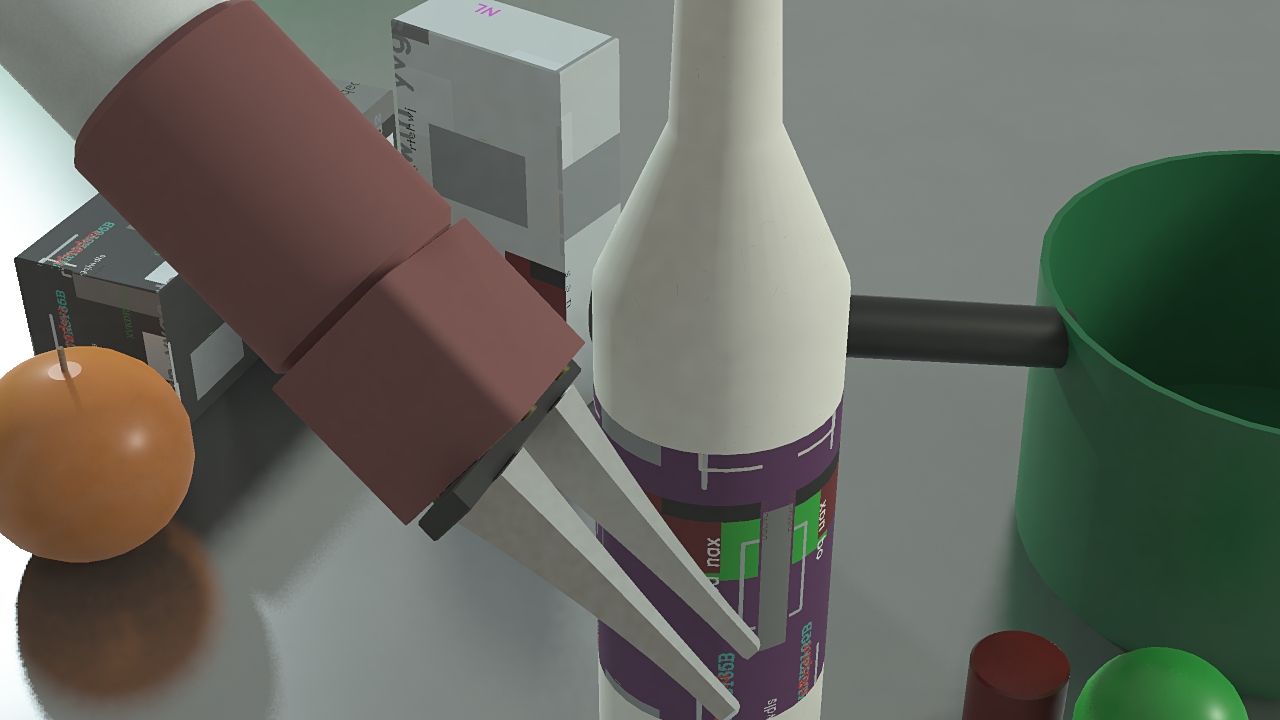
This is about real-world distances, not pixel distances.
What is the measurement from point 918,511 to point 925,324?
131mm

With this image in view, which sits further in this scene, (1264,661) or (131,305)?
(131,305)

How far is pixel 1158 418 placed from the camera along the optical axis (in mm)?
654

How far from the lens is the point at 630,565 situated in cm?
60.1

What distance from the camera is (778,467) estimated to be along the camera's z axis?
0.570 m

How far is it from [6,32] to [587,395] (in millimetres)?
410

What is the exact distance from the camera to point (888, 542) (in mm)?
763

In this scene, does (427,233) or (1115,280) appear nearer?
(427,233)

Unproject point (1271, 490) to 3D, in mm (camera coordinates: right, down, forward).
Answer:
(208, 43, 642)

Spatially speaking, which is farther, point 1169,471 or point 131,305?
point 131,305

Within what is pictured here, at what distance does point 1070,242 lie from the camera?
76.0 centimetres

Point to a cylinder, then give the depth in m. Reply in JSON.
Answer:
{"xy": [1016, 678], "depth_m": 0.655}

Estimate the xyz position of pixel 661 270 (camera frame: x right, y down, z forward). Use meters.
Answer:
(0.006, -0.025, 0.543)

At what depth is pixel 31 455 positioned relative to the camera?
705mm

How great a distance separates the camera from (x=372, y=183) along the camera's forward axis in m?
0.458

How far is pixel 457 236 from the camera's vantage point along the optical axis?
0.490 m

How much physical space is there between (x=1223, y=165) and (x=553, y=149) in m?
0.270

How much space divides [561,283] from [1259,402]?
303 millimetres
